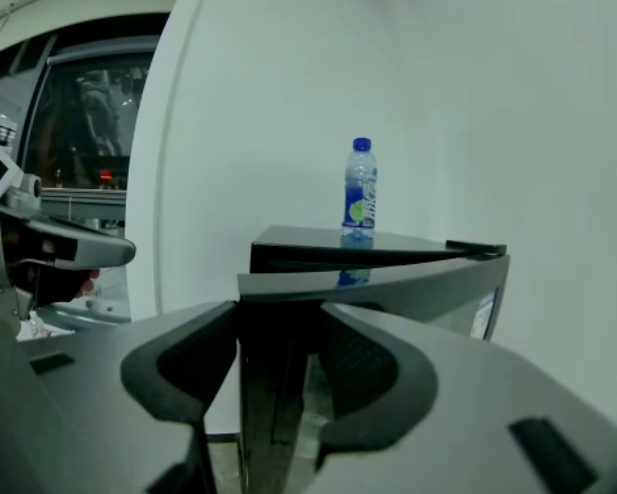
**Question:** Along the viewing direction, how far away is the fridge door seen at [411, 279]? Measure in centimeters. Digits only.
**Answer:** 13.2

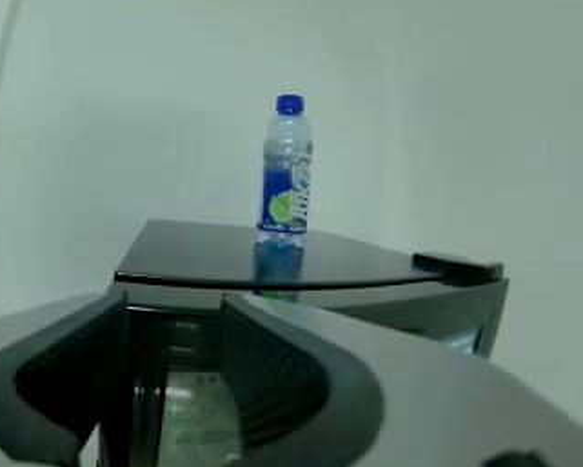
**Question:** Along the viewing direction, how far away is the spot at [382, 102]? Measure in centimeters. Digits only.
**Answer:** 74.7

